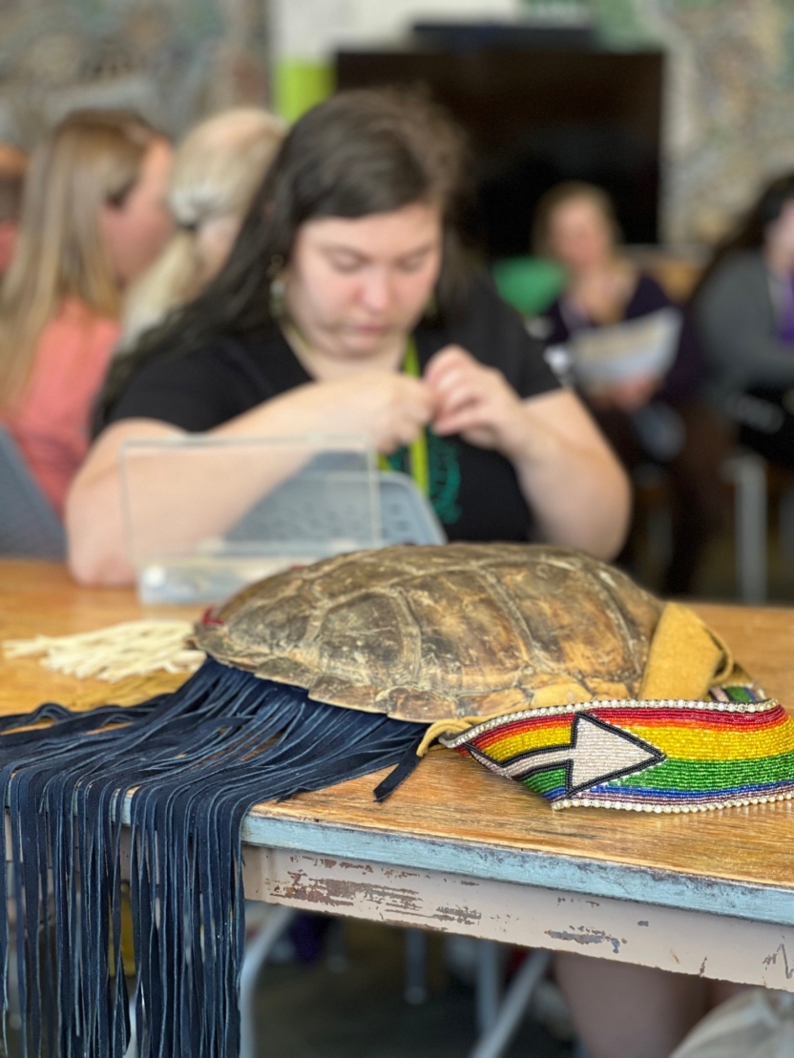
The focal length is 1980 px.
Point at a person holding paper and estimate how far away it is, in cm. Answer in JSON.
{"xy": [632, 366], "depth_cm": 370.0}
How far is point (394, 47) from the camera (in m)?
4.742
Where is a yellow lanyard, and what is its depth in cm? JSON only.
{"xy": [420, 439], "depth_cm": 195.5}
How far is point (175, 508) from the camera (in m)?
1.763
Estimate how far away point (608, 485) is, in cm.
195.8
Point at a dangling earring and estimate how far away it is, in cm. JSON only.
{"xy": [277, 288], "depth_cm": 197.6}
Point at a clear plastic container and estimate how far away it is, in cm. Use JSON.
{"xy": [258, 508], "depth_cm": 178.7}
